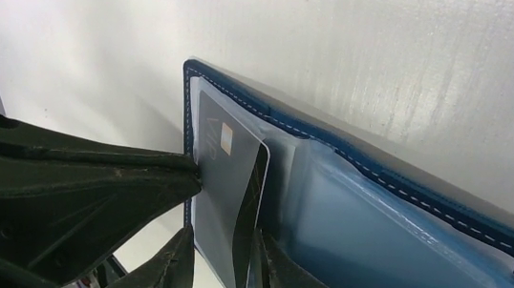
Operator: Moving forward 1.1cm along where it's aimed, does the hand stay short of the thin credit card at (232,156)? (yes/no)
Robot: yes
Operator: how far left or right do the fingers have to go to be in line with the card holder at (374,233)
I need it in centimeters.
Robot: 4.4cm right or so.
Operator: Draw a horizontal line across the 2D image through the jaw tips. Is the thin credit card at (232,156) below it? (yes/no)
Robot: No.
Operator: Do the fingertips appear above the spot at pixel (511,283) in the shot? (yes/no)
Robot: Yes.
